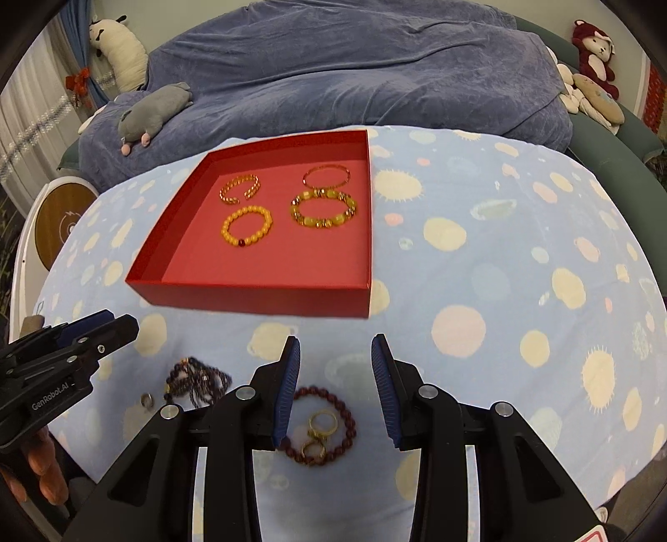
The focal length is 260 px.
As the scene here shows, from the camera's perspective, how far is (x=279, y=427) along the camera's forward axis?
0.07 m

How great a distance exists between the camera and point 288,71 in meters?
0.88

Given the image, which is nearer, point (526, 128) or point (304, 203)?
point (304, 203)

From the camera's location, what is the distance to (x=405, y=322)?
202 mm

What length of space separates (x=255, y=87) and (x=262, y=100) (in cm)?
30.4

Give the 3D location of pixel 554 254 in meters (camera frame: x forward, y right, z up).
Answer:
(0.215, 0.250, 0.029)

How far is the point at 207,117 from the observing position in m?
0.76

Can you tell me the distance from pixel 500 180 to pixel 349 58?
3.296ft

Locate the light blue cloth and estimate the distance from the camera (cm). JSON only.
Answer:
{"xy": [500, 271], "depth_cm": 21.5}

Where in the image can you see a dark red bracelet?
(346, 413)

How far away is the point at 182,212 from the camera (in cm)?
28.9

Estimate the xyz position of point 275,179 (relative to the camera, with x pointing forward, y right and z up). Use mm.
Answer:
(333, -82, 140)

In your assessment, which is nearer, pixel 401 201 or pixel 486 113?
pixel 401 201

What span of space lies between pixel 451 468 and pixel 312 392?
0.15 m

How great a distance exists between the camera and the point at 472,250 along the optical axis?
232 mm

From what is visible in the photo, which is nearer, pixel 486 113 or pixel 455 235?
pixel 455 235

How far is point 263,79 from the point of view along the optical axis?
89.9 cm

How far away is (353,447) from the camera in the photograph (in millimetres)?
155

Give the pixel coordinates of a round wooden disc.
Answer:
[63, 221]

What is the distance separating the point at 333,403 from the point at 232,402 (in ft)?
0.39
